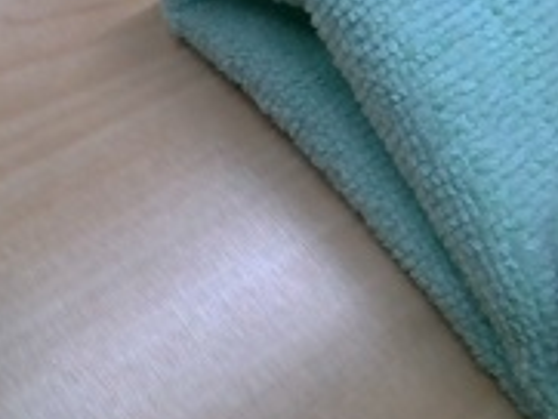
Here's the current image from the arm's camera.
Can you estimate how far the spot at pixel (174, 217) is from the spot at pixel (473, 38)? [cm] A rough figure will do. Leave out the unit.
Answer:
5
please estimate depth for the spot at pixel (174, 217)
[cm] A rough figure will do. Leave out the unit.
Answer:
11
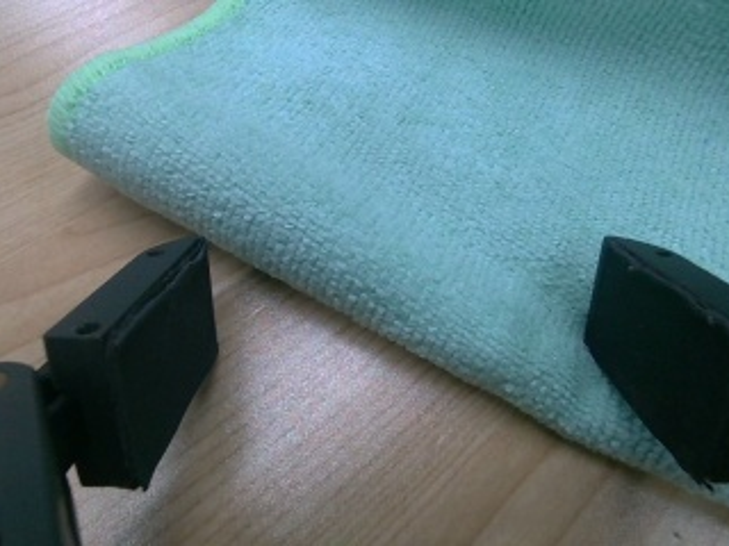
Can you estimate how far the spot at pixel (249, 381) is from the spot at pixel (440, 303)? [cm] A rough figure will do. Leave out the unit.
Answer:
4
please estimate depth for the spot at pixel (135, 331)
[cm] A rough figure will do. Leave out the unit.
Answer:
6
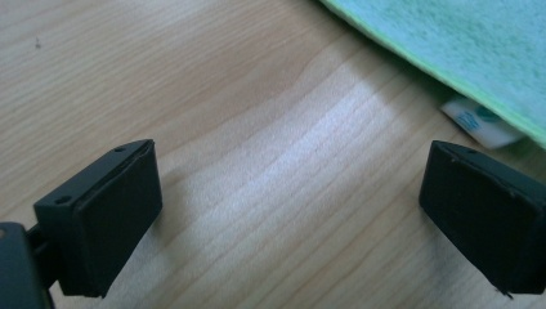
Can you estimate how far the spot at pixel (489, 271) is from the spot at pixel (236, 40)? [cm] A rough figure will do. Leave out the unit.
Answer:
12
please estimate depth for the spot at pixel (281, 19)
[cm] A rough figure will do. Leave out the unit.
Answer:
13
